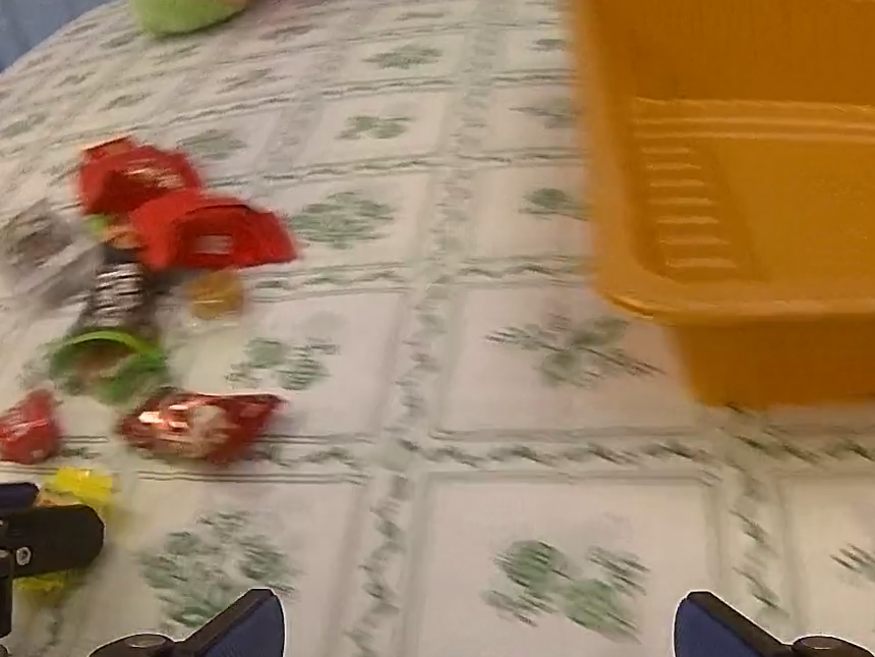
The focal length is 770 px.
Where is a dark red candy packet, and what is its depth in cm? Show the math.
Position in the image: (194, 426)
Edges: (198, 459), (202, 393)
Span in pixels = √((202 − 198)² + (459 − 393)²) = 66 px
Actual span ≈ 2.0 cm
Depth = focal length × actual span ÷ span in pixels = 770 × 2.0 ÷ 66 = 23.3 cm
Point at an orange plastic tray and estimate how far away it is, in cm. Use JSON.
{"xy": [833, 186], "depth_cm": 29.8}
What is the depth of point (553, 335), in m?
0.25
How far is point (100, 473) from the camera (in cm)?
23.4
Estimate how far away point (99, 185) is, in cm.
31.9
